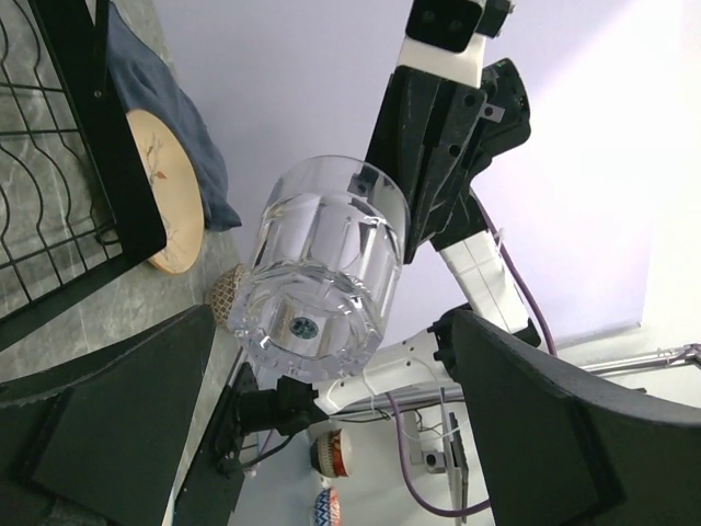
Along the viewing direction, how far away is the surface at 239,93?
Around 76.5 centimeters.
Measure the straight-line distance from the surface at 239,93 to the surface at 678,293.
Roughly 100.6 centimeters.
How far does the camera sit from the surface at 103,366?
The camera is 9.0 centimeters from the surface at 103,366.
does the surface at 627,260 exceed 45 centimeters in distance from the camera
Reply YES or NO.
YES
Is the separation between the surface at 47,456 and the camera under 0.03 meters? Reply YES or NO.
NO
